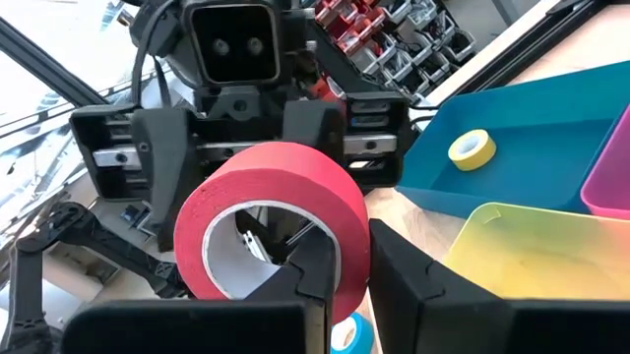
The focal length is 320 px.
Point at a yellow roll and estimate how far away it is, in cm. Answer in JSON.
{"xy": [471, 147], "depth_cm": 45.3}
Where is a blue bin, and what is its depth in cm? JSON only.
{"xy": [521, 168], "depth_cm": 40.4}
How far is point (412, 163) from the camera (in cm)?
49.9
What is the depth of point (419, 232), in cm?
46.1
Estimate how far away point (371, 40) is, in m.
2.038
